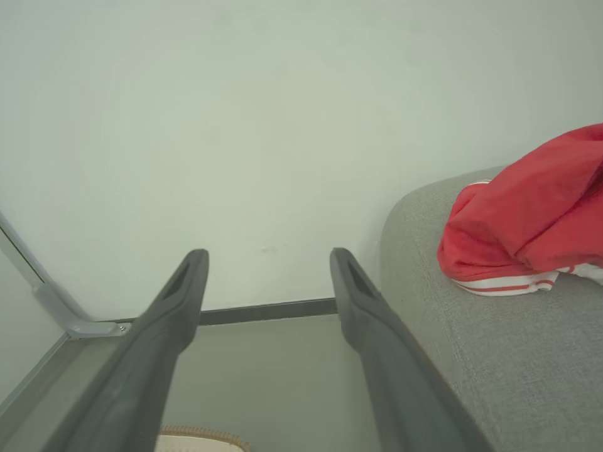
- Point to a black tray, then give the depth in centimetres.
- not found
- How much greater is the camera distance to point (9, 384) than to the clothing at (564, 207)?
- approximately 41.8 cm
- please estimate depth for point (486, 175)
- approximately 46.2 cm
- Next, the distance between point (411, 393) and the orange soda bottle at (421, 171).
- orange soda bottle not visible
